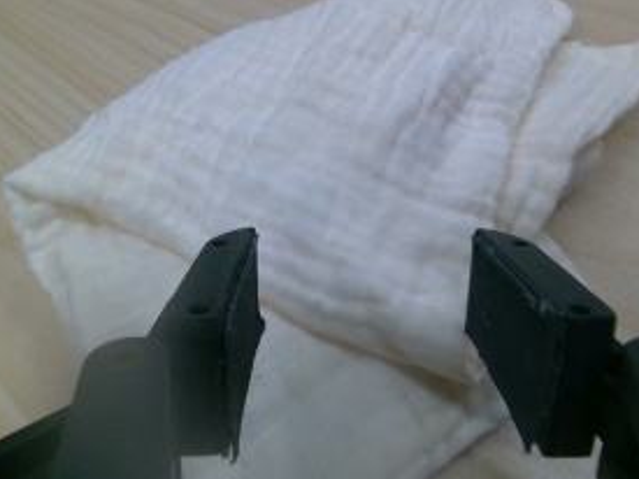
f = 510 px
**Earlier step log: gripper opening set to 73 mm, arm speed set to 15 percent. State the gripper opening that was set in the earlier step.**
73 mm

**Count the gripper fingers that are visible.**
Two

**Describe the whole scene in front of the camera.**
A crinkled, off-white cloth lies loosely folded on a light surface with a wood-grain look. Two dark gripper fingers reach in from the lower left and lower right, held apart over the cloth.

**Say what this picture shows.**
It shows a rumpled white cloth on a pale wood-look surface, with a dark two-fingered gripper open in the foreground.

**What's the camera depth reading for the cloth at pixel (352, 154)? No need to be exact. Answer in a sentence.**
The range from the camera to the cloth at pixel (352, 154) is 5 in.

**I want to know how far the spot at (259, 226) is from the cloth at pixel (352, 154). No need to be exact. Answer in a sentence.**
The straight-line distance between the spot at (259, 226) and the cloth at pixel (352, 154) is 1 in.

